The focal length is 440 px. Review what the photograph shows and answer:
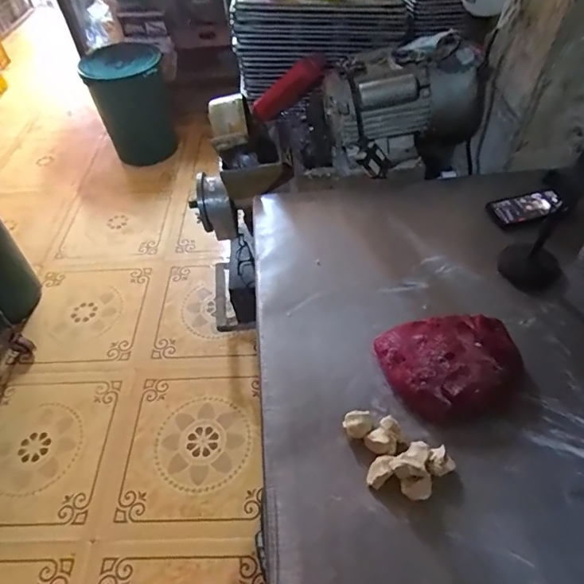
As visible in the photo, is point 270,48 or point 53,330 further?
point 53,330

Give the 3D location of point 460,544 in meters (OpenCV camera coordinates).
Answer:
(0.223, 0.334, 0.584)

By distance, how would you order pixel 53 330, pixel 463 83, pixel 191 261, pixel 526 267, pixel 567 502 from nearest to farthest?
1. pixel 567 502
2. pixel 526 267
3. pixel 463 83
4. pixel 53 330
5. pixel 191 261

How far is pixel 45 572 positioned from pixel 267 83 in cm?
153.0

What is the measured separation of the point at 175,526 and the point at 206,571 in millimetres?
165

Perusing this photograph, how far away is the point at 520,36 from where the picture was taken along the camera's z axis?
1052 millimetres

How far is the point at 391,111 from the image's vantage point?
1.075m

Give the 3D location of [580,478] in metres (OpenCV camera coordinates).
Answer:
(0.414, 0.268, 0.633)

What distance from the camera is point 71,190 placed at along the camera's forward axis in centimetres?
243.7

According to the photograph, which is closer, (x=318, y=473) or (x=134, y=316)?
(x=318, y=473)

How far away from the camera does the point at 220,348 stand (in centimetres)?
173.9

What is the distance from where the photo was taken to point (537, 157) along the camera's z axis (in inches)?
45.78

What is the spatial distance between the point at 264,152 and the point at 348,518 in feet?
3.306

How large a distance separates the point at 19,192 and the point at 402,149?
7.295 feet

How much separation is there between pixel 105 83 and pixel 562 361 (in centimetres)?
242.3

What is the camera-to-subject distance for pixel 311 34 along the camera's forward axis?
46.09 inches

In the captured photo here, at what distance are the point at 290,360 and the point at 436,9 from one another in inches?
40.26

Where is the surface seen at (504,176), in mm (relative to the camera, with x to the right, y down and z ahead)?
(522, -284, 1084)

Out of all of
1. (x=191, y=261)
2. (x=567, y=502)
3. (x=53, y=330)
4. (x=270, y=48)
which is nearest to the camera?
(x=567, y=502)

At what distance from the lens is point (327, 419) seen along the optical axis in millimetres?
708

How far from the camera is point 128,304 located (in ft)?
6.226

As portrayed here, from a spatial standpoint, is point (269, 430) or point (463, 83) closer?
point (269, 430)

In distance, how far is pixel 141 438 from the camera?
5.020 ft
